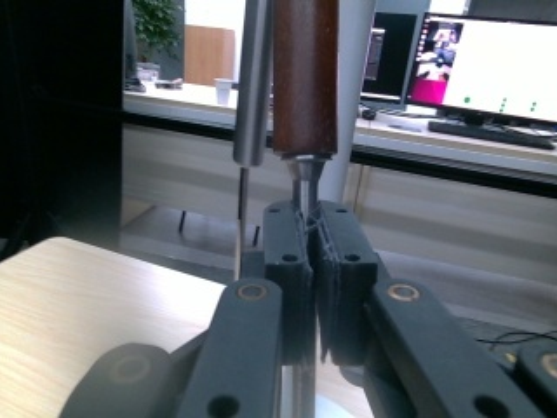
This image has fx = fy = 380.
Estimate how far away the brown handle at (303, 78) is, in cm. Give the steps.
Real span ≈ 1.7 cm
Edge pixels: (274, 78), (336, 78)
Apparent span = 336 - 274 = 62 px
Depth = focal length · real span / apparent span = 380 · 1.7 / 62 = 10.4 cm
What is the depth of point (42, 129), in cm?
136.1
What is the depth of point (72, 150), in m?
1.363
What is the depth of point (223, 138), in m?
1.164
